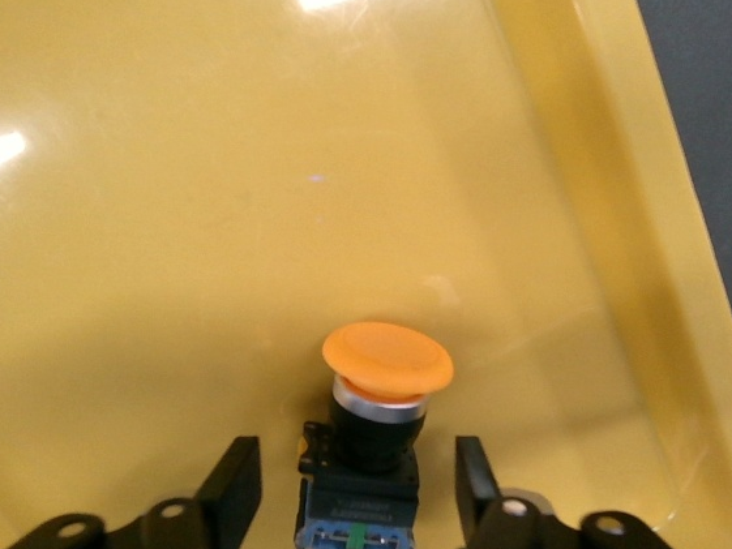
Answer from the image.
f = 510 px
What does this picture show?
A push-button switch with an orange mushroom-shaped cap lies in a shiny yellow tray, between the two black fingers of a gripper.
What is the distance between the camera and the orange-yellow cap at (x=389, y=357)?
The depth is 14.2 cm.
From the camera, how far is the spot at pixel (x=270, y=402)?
About 17.1 cm from the camera.
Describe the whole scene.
The view looks down into a glossy yellow tray with bright light reflections on its surface, and a dark grey surface shows beyond its edge at the upper right. A push-button switch with an orange cap, a silver collar and a black body with a blue part at its base lies near the bottom. Black gripper fingers are on either side of it.
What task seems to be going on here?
The gripper seems to be lining up to pick up the push-button switch.
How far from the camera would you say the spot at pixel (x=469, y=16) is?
The depth is 14.9 cm.
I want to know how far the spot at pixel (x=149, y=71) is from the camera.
Approximately 14.7 cm.
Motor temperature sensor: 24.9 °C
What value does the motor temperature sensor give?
24.9 °C
